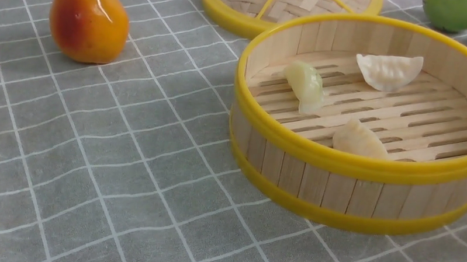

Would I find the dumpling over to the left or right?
right

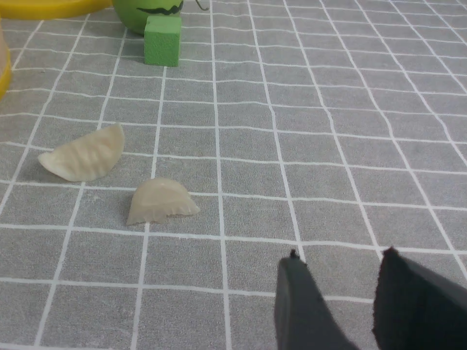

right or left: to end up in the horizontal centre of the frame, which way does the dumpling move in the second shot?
right

